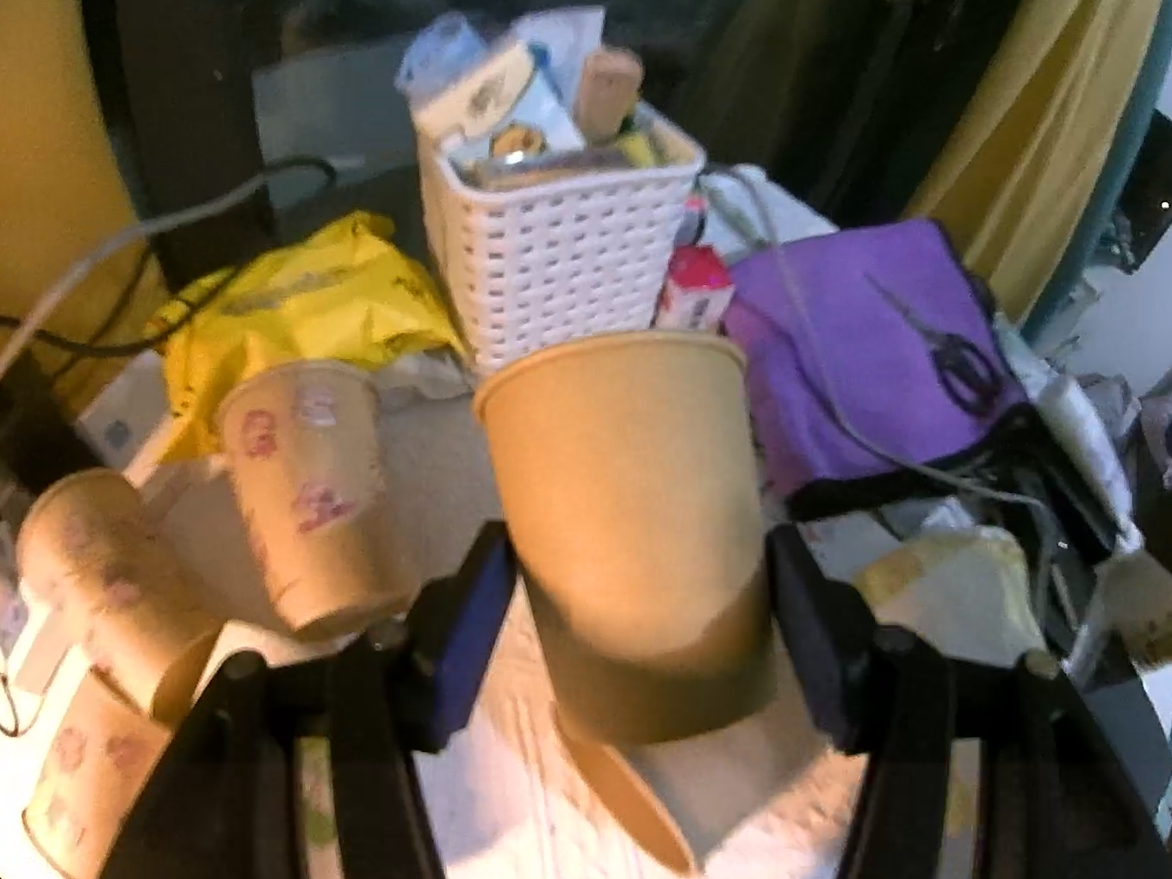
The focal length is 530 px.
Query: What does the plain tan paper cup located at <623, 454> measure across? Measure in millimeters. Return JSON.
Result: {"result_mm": 52}
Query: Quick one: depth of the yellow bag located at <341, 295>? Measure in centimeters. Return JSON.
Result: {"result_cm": 18.5}
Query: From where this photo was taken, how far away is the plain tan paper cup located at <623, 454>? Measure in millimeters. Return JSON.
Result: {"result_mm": 101}
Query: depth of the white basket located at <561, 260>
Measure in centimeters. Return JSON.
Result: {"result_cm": 19.6}
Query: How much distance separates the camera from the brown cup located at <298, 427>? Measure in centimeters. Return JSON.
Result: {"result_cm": 15.0}
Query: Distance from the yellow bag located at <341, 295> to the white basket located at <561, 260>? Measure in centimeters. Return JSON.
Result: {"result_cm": 9.0}
